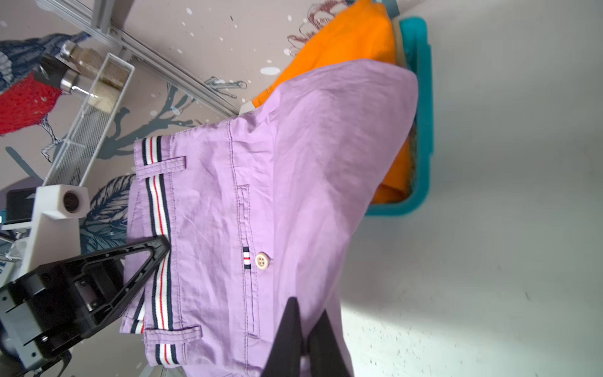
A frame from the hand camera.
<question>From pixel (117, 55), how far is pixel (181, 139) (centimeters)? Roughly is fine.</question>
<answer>61 centimeters.</answer>
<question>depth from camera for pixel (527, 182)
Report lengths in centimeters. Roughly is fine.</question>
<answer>25 centimeters.</answer>
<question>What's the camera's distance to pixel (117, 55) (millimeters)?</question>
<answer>585 millimeters.</answer>
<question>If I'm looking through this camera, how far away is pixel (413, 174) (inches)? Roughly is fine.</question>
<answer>10 inches.</answer>
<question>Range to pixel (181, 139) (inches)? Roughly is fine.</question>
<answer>9 inches.</answer>
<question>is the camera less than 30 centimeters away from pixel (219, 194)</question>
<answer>Yep.</answer>
